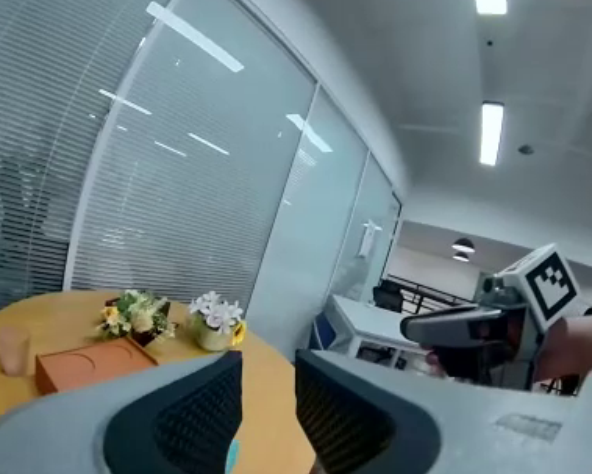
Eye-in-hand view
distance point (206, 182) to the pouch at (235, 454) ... 3.7 feet.
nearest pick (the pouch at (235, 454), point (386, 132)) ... The pouch at (235, 454).
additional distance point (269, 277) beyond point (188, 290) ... 1.7 feet.
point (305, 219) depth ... 6.3 feet.
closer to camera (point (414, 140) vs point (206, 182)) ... Point (206, 182).
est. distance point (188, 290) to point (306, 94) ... 5.1 feet.
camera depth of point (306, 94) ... 5.2 feet.
